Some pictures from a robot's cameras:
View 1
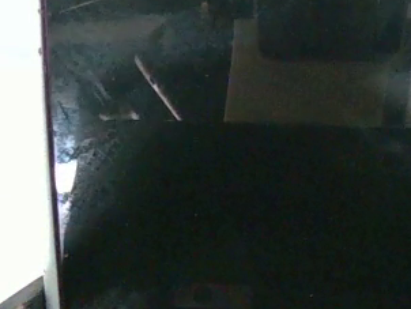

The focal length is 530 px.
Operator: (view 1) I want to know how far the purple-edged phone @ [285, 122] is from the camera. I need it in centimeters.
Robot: about 7.2 centimetres
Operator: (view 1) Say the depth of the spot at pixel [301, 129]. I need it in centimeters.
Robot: about 7.2 centimetres
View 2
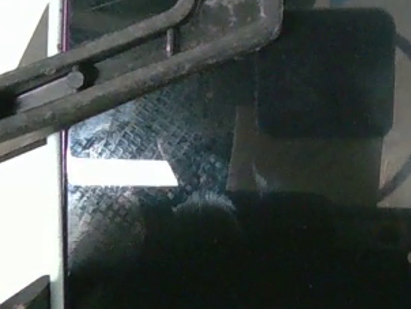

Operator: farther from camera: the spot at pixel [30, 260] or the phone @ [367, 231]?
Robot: the spot at pixel [30, 260]
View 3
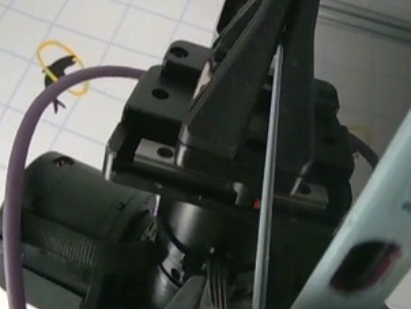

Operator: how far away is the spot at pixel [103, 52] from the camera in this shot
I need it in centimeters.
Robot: about 86.8 centimetres
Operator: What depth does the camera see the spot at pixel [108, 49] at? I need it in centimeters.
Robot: about 86.8 centimetres
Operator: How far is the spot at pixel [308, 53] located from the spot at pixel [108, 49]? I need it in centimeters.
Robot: about 74.2 centimetres
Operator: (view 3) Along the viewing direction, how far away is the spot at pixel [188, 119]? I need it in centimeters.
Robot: about 17.4 centimetres
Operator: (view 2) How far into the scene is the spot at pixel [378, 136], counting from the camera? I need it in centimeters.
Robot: about 8.5 centimetres
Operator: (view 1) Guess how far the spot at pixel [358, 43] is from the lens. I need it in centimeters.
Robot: about 6.8 centimetres
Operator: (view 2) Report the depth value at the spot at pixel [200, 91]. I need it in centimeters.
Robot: about 8.9 centimetres
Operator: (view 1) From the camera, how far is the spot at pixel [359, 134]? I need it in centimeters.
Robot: about 7.1 centimetres
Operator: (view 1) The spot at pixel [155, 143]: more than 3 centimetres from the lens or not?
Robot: yes
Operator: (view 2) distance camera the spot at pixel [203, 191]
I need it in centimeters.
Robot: about 9.1 centimetres
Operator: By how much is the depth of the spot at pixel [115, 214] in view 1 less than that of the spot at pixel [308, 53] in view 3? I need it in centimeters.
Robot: 8.4 centimetres
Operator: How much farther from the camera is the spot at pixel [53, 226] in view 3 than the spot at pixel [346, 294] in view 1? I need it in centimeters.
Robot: 17.6 centimetres
